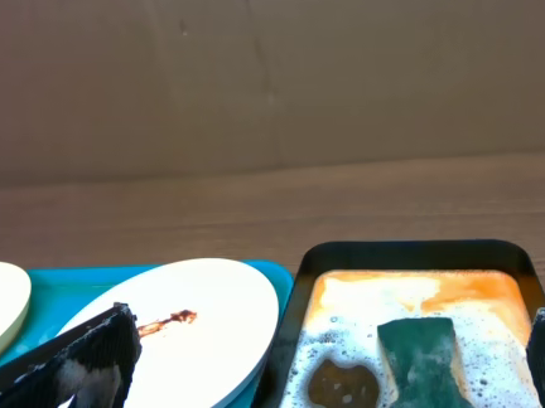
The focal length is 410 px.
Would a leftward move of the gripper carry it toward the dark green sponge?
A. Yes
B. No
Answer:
B
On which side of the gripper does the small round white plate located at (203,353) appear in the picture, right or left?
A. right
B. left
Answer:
B
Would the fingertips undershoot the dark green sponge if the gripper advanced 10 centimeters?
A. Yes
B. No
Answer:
A
